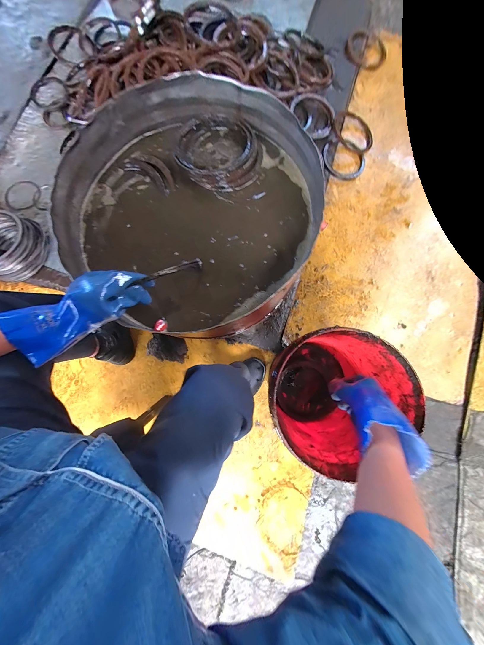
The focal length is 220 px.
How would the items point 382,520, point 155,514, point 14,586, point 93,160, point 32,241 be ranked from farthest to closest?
point 32,241
point 93,160
point 382,520
point 155,514
point 14,586

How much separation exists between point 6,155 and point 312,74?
1.39m

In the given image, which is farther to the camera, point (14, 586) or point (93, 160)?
point (93, 160)

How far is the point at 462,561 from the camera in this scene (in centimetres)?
62.3

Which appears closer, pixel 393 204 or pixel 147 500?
pixel 147 500

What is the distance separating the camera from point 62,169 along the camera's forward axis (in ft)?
1.47

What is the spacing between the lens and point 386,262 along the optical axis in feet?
2.78

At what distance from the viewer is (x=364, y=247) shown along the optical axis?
0.85 m

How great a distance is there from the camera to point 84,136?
18.60 inches

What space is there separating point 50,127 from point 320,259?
125.3cm

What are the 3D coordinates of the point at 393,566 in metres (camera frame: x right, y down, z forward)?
(0.126, 0.203, 0.180)

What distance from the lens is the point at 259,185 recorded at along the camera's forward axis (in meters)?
0.53

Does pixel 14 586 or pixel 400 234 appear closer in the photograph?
pixel 14 586

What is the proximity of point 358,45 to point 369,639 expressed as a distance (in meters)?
1.96

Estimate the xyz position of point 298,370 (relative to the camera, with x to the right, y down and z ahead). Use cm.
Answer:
(19.5, 16.5, 74.4)

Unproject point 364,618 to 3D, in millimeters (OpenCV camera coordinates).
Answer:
(90, 219, 160)

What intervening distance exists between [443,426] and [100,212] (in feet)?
3.91

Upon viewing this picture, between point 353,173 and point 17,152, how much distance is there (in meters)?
1.40

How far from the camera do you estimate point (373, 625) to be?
15.7 cm

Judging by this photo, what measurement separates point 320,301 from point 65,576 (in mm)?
812

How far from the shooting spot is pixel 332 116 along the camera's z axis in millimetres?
932

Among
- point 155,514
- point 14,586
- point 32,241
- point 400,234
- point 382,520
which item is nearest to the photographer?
point 14,586

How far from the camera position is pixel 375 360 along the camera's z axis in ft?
1.77
